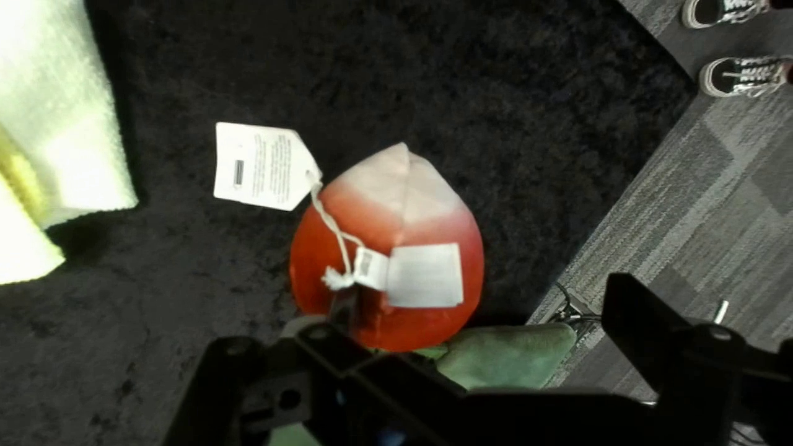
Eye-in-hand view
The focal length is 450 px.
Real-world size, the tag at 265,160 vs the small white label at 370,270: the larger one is the tag.
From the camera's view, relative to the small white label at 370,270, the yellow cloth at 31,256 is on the left.
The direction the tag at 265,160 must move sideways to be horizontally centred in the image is right.
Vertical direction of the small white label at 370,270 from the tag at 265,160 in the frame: down
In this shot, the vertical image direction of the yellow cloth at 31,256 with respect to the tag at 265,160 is down.
